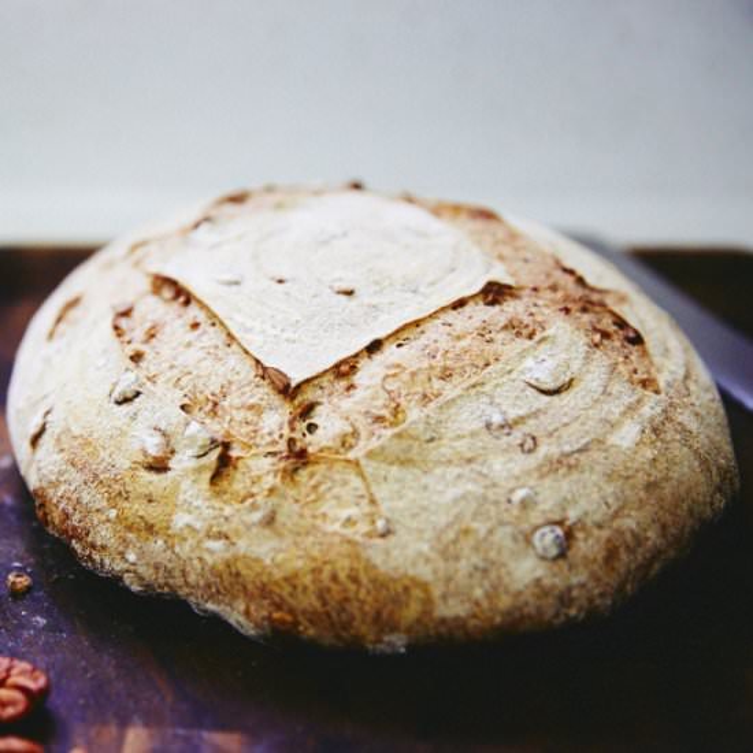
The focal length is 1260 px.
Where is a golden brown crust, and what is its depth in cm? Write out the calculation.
Pixel: (370, 447)
Edge pixels: (14, 430), (731, 457)
Apparent span = sqrt((731 - 14)**2 + (457 - 430)**2) = 718 px
Actual span ~ 23.5 cm
Depth = focal length * actual span / apparent span = 1260 * 23.5 / 718 = 41.2 cm
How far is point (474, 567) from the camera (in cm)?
38.9
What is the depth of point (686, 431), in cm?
43.0
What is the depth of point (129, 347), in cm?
44.8
